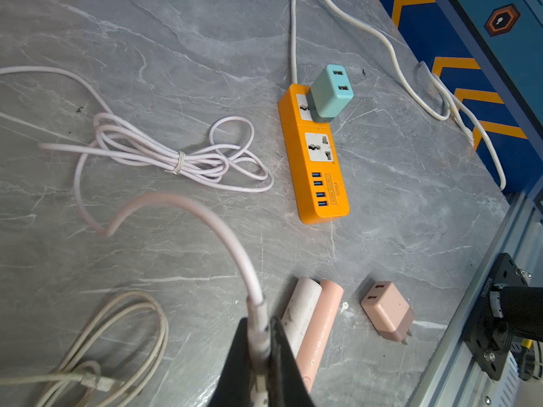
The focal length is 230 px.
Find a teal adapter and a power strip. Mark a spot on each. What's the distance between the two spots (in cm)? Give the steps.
Teal adapter: at (330, 94), depth ≈ 24.1 cm
Power strip: at (319, 185), depth ≈ 25.2 cm
Offset across the image ≈ 9.1 cm
Depth offset = 25.2 − 24.1 = 1.1 cm
Total distance = √(offset across the image² + depth offset²) = √(9.1² + 1.1²) = 9.2 cm
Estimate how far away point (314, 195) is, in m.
0.24
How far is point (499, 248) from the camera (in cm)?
40.6
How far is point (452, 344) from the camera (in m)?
0.30
